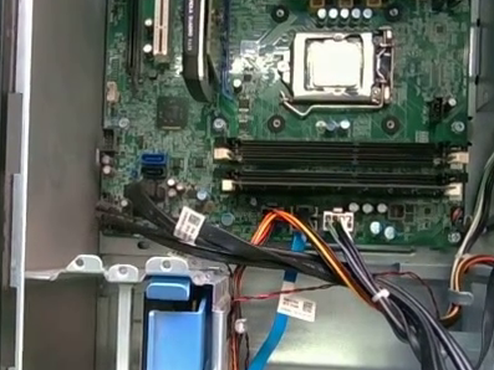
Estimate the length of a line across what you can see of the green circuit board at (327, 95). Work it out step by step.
Real span ~ 24.2 cm
Edge pixels: (106, 88), (467, 101)
Span in pixels = sqrt((467 - 106)**2 + (101 - 88)**2) = 361 px
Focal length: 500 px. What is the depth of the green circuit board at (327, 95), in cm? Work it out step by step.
Depth = focal length * real span / span in pixels = 500 * 24.2 / 361 = 33.5 cm
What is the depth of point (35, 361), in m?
0.254
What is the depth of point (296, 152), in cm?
32.4
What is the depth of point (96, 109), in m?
0.332
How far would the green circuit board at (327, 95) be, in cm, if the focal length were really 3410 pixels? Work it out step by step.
Depth = focal length * real span / span in pixels = 3410 * 24.2 / 361 = 228.6 cm
